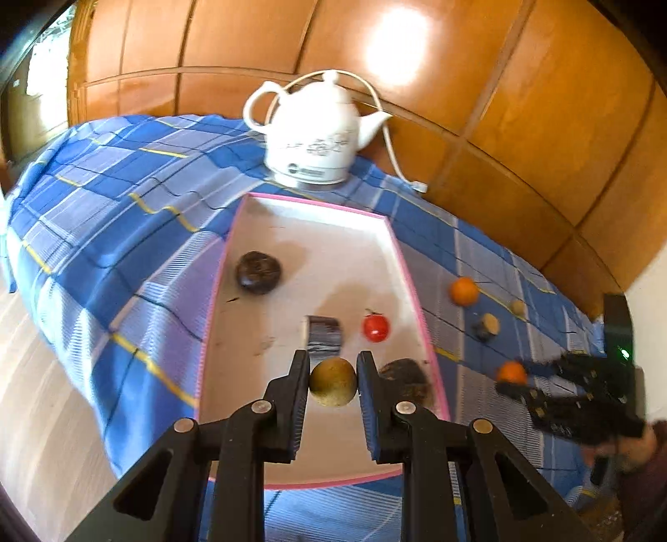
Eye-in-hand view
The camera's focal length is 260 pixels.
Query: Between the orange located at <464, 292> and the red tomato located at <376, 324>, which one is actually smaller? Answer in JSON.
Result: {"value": "red tomato"}
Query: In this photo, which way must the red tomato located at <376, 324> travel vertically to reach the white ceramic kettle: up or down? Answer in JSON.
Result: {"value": "up"}
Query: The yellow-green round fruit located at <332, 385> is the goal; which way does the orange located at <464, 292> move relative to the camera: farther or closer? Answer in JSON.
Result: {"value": "closer"}
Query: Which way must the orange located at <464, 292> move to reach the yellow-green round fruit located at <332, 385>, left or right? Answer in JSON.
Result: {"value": "left"}
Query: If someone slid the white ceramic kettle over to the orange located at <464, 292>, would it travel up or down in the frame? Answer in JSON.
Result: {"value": "down"}
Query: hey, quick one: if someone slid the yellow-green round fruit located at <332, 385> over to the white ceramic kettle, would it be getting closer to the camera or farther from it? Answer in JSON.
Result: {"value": "farther"}
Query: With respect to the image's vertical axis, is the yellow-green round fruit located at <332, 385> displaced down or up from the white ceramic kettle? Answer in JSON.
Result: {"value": "down"}
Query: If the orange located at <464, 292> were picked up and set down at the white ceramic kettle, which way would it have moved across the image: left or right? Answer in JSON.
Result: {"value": "left"}
